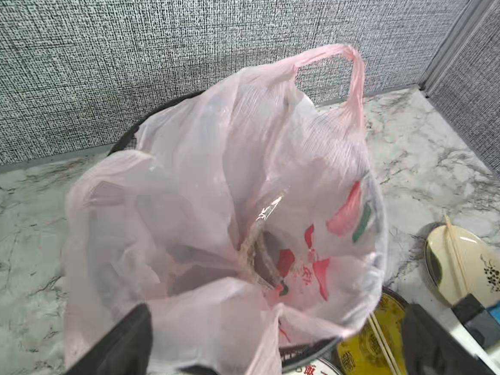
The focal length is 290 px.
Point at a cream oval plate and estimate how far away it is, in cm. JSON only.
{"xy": [482, 248], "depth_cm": 54.0}
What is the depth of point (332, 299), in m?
0.215
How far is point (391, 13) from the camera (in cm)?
61.1
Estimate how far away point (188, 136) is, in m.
0.266
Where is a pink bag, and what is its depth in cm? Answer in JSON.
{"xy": [205, 169], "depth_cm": 29.6}
